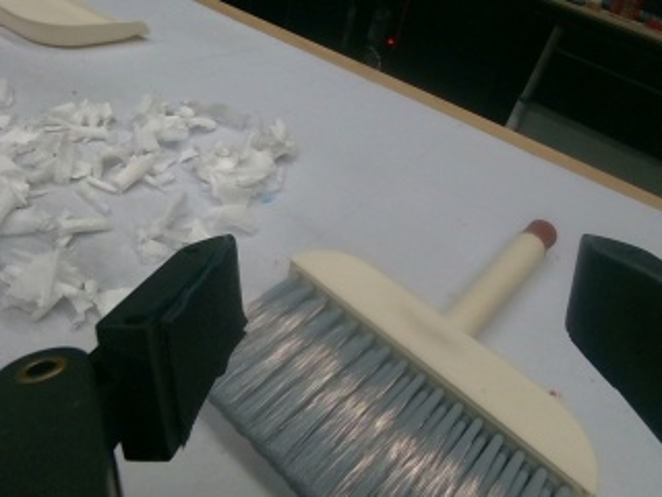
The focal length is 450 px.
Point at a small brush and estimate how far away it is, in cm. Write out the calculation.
Location: (381, 408)
Endpoints: (214, 405), (510, 365)
Apparent span = √((510 − 214)² + (405 − 365)²) = 299 px
Actual span ≈ 12.7 cm
Distance from the camera = focal length × actual span / apparent span = 450 × 12.7 / 299 = 19.1 cm
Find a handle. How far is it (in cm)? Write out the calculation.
Location: (503, 276)
Endpoints: (491, 265), (516, 287)
Apparent span = √((516 − 491)² + (287 − 265)²) = 33 px
Actual span ≈ 2.0 cm
Distance from the camera = focal length × actual span / apparent span = 450 × 2.0 / 33 = 27.3 cm
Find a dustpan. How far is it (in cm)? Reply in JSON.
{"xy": [75, 30], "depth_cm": 37.9}
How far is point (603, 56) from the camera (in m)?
1.41
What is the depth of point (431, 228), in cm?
31.2
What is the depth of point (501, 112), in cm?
168.0
